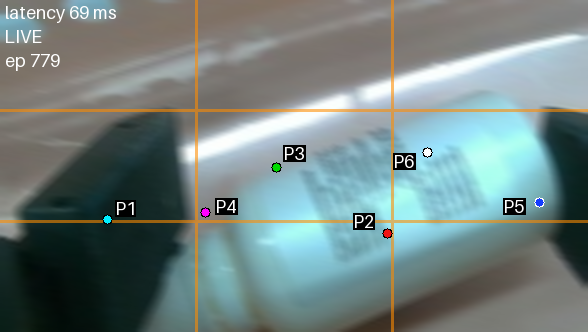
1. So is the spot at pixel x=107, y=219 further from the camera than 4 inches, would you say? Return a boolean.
false
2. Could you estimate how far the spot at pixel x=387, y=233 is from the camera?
3.0 inches
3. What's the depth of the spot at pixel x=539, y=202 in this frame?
3.1 inches
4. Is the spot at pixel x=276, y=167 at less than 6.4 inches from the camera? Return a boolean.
true
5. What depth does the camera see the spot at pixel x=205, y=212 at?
4.4 inches
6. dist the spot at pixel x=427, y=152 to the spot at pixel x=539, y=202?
0.8 inches
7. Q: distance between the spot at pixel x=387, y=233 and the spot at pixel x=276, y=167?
1.6 inches
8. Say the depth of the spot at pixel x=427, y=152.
3.1 inches
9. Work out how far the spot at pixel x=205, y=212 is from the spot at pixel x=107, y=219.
1.7 inches
